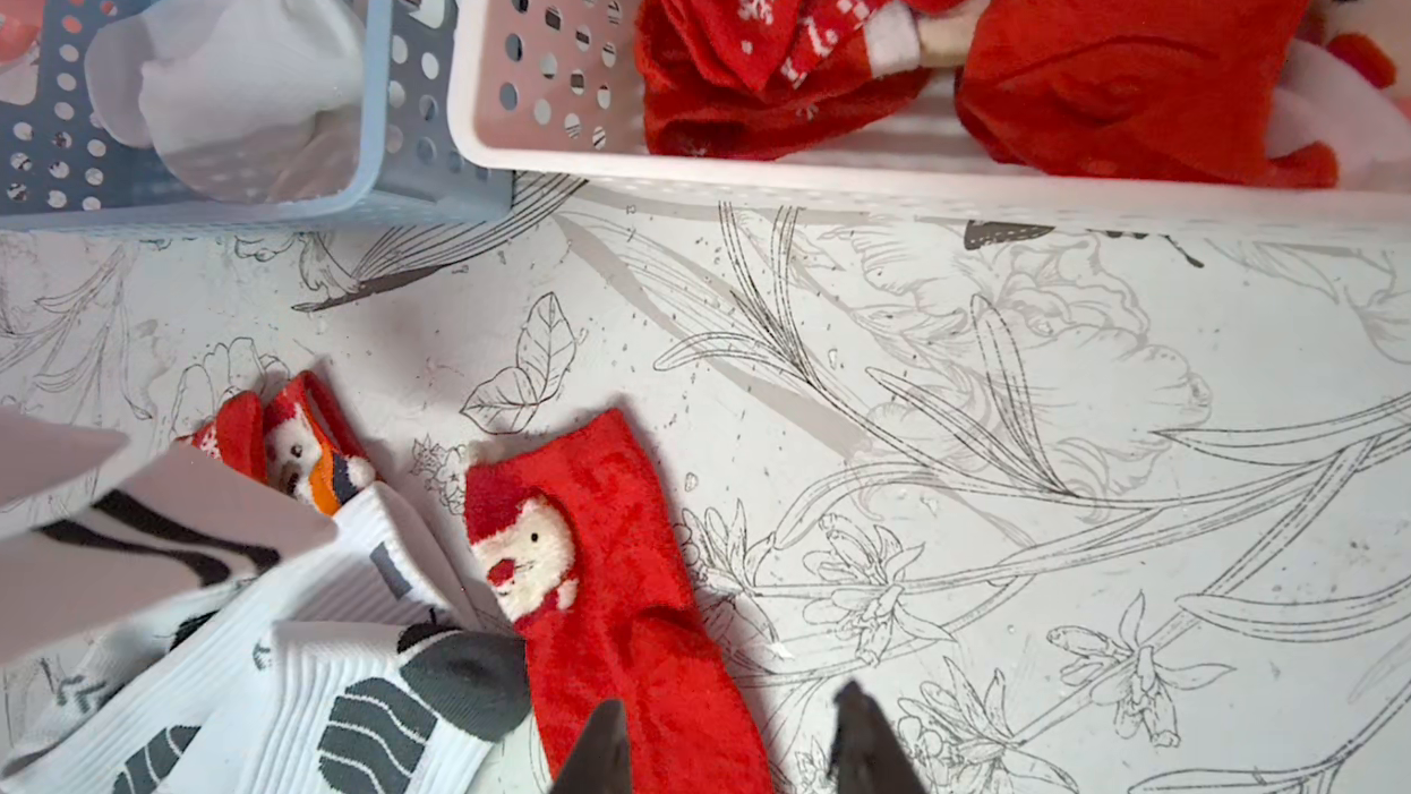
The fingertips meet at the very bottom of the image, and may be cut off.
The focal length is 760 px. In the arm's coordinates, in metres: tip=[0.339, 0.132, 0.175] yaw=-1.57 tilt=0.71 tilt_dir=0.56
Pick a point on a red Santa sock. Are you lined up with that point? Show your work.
Red Santa sock: pixel (664, 645)
Where the gripper would land, going straight down: (947, 541)
Gap right in the image ≈ -0.094 m
Gap up in the image ≈ -0.038 m
Image right, in the arm's axes = (cos(yaw), sin(yaw)) = (cos(-1.57), sin(-1.57)) = (0.001, -1.000)
Image up, in the arm's axes = (-sin(yaw), cos(yaw)) = (1.000, 0.001)
Move = gap right × image right + gap up × image up = -0.094 × (0.001, -1.000) + (-0.038) × (1.000, 0.001) = (-0.038, 0.094) m
Target = tip + move = (0.339, 0.132) + (-0.038, 0.094) = (0.301, 0.226) m
Distance to move = √((-0.038)² + 0.094²) = 0.101 m
Lined up (within 0.02 m)? 0.101 ≥ 0.02, so no
